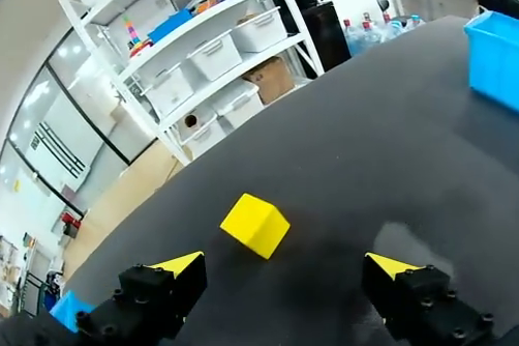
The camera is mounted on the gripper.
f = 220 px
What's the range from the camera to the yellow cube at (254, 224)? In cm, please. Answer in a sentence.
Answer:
The yellow cube at (254, 224) has a depth from the camera of 13.4 cm.
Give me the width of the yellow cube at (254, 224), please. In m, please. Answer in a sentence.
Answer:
The true width of the yellow cube at (254, 224) is 0.040 m.
